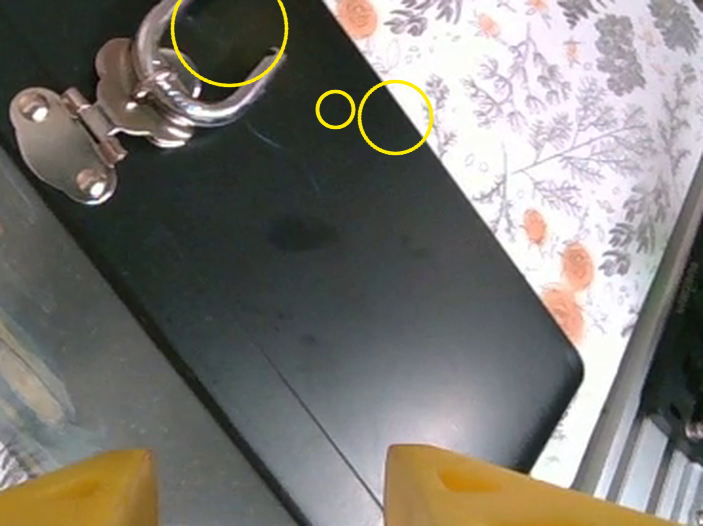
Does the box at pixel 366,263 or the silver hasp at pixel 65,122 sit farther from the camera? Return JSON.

{"result": "box"}

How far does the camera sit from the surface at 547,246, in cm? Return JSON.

{"result_cm": 46.3}

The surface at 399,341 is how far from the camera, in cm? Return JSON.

{"result_cm": 15.4}

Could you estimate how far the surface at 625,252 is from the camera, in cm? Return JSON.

{"result_cm": 50.4}

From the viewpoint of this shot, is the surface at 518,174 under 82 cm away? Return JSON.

{"result": true}

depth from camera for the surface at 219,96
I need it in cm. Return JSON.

{"result_cm": 14.3}

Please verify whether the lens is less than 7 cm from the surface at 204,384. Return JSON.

{"result": false}

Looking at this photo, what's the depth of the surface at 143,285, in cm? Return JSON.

{"result_cm": 12.4}

